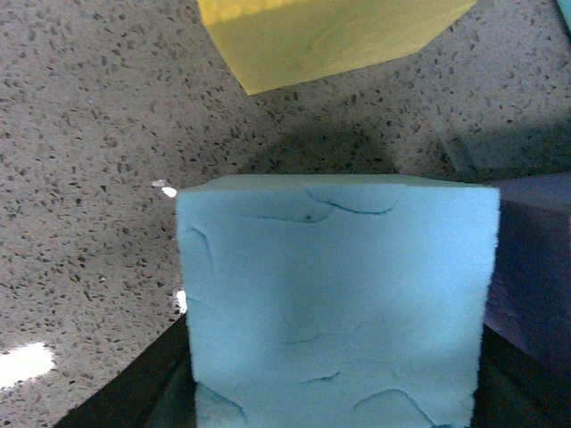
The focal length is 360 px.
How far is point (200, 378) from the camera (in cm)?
7.0
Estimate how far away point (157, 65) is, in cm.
11.7
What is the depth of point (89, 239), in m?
0.13
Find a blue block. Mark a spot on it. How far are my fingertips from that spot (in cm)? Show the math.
Where the fingertips would meet: at (313, 298), depth ≈ 10.0 cm
Blue block: at (335, 287), depth ≈ 6.6 cm
Ahead = object depth − fingertip depth = 6.6 − 10.0 = -3.4 cm
Right of the fingertips ≈ 0.1 cm
Down from the fingertips ≈ -1.0 cm
Straight-line distance = √(ahead² + right² + down²) = √((-3.4)² + 0.1² + (-1.0)²) = 3.5 cm
